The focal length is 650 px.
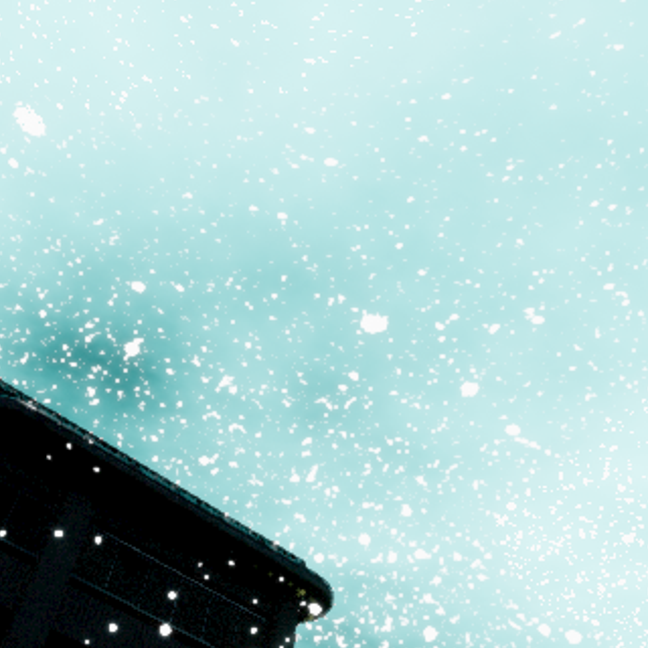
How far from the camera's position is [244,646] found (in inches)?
775

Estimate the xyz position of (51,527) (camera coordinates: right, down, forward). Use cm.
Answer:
(-765, 571, 1673)

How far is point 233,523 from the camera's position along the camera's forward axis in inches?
846

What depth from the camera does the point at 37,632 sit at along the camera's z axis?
1500cm

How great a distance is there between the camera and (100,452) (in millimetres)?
17616

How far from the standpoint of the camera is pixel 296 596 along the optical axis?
21.2m

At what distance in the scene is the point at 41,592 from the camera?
1556 cm

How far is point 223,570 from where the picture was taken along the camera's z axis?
66.9 feet

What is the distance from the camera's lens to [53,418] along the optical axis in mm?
17177

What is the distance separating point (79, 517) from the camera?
17368 millimetres
